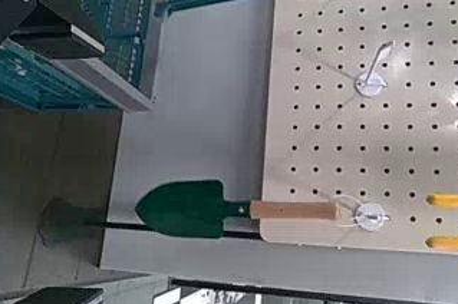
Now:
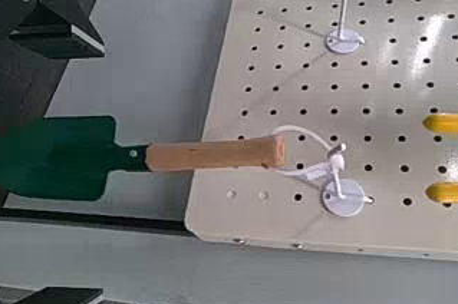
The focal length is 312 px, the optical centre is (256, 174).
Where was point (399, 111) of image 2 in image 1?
[411, 148]
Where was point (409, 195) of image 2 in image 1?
[415, 214]
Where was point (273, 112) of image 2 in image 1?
[316, 148]
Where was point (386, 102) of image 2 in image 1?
[402, 141]
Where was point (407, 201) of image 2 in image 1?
[412, 218]
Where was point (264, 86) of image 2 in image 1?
[308, 125]
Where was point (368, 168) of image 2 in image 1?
[387, 194]
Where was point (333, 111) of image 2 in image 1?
[362, 148]
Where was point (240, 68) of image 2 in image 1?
[287, 107]
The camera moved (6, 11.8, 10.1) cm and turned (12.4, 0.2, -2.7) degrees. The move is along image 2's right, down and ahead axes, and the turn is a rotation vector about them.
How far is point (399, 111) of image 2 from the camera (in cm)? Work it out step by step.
In image 1: (411, 148)
Lens distortion: small
Corrected for the turn = (411, 148) rotated by (-12.4, -0.2, 2.7) degrees = (410, 223)
Parallax in y = 223 - 111 = 112 px
Pixels from centre = 223 - 174 = 49 px
Depth = (focal length * move down - pixels from centre * move ahead) / parallax = (312 * 11.8 - 49 * 10.1) / 112 = (3681.6 - 494.9) / 112 = 3186.7 / 112 = 28.5 cm
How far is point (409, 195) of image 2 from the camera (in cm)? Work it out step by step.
In image 1: (415, 214)
Lens distortion: small
Corrected for the turn = (415, 214) rotated by (-12.4, -0.2, 2.7) degrees = (419, 294)
Parallax in y = 294 - 195 = 99 px
Pixels from centre = 294 - 174 = 120 px
Depth = (focal length * move down - pixels from centre * move ahead) / parallax = (312 * 11.8 - 120 * 10.1) / 99 = (3681.6 - 1212) / 99 = 2469.6 / 99 = 24.9 cm
